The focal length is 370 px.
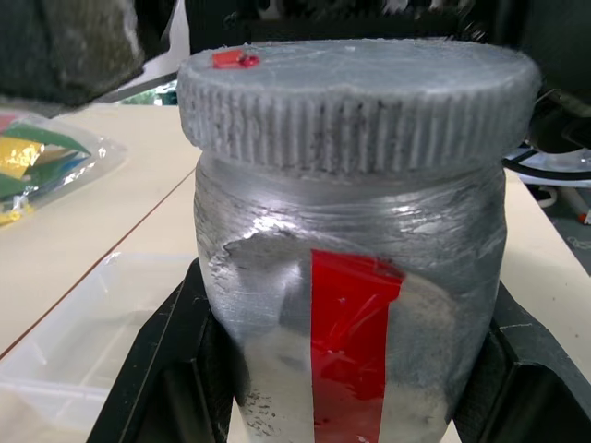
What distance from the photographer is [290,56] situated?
0.062m

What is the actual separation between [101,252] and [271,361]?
0.279 m

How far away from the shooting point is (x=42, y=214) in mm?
346

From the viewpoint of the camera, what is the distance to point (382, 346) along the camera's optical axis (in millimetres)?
55

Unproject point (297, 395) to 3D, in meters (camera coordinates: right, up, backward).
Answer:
(0.000, -0.030, -0.062)

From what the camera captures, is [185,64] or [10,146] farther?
[10,146]

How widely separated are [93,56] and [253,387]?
6.6 cm

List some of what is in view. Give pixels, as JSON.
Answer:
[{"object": "box", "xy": [83, 341]}]

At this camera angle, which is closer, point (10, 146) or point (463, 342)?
point (463, 342)

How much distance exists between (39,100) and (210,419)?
0.061 meters

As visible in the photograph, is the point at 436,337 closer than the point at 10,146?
Yes

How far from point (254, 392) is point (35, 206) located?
1.225 feet

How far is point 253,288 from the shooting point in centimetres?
5.7

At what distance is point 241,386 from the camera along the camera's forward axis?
0.225 ft

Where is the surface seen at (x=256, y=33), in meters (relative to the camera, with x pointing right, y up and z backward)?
(-0.009, 0.045, -0.085)

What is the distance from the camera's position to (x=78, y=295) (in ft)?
0.729

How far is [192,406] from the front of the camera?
0.061 m

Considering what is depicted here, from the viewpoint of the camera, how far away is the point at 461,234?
54mm
